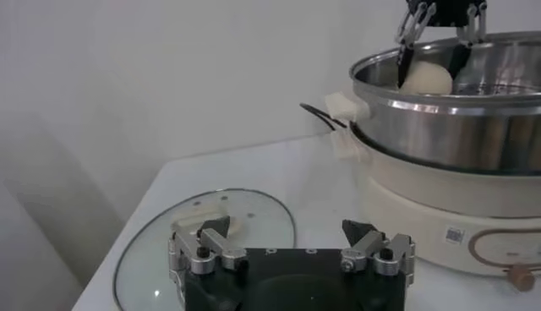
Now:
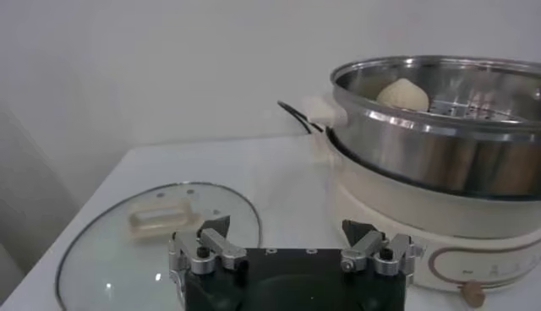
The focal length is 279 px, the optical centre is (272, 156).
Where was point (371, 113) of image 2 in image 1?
[393, 103]
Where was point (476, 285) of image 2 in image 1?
[523, 267]
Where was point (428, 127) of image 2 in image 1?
[454, 109]
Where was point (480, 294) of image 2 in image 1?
[529, 277]
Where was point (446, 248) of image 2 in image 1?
[486, 230]
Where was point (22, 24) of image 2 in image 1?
[64, 60]
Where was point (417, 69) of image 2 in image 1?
[437, 54]
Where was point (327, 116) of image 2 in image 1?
[349, 110]
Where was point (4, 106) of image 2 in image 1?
[54, 135]
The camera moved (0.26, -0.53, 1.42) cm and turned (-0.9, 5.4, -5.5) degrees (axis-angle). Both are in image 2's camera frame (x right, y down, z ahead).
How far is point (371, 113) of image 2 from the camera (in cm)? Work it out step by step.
Match in image 1: (393, 103)
Lens distortion: small
Corrected for the turn = (393, 103) rotated by (0.9, -5.4, 5.5) degrees = (368, 111)
Parallax in x = 368 - 371 = -3 px, too small to triangulate
Estimated depth ≈ 28.5 cm
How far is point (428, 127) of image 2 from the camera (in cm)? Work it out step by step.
Match in image 1: (454, 109)
Lens distortion: small
Corrected for the turn = (454, 109) rotated by (0.9, -5.4, 5.5) degrees = (423, 123)
Parallax in x = 423 - 428 = -5 px, too small to triangulate
Estimated depth ≈ 24.9 cm
